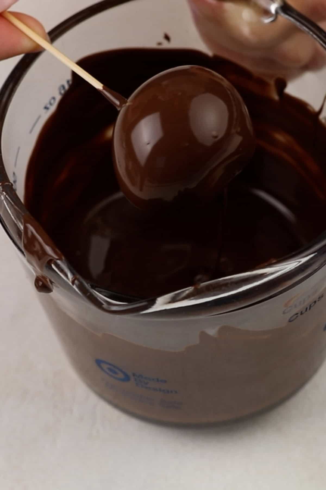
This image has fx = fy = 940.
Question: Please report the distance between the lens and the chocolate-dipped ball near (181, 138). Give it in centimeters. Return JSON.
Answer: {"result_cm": 25.8}

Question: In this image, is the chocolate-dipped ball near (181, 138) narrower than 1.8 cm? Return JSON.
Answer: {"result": false}

